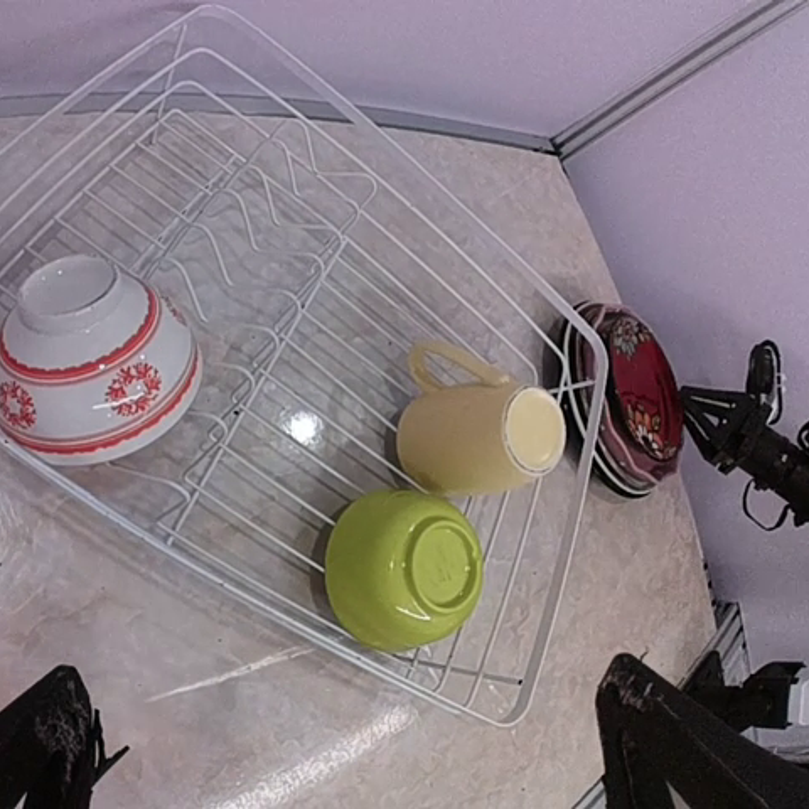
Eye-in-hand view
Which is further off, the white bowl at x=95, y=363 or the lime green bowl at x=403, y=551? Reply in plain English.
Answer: I think the lime green bowl.
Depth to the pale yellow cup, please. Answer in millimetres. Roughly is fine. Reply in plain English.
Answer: The camera is 354 millimeters from the pale yellow cup.
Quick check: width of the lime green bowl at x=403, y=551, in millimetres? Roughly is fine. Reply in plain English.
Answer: Maybe 99 millimeters.
